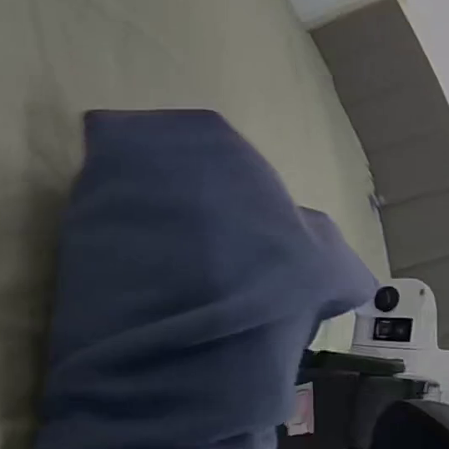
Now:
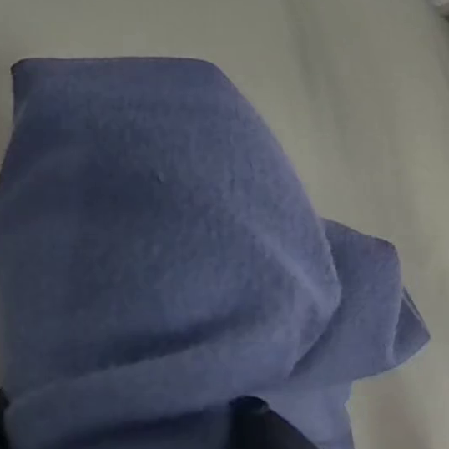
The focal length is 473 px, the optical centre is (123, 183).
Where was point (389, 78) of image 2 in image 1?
out of view
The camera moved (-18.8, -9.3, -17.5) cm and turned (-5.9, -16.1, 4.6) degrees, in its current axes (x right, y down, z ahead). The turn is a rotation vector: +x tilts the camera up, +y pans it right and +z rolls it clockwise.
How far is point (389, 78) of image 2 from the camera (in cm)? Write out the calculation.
Match in image 1: out of view, so can't triangulate
Depth by eye: about 49.0 cm
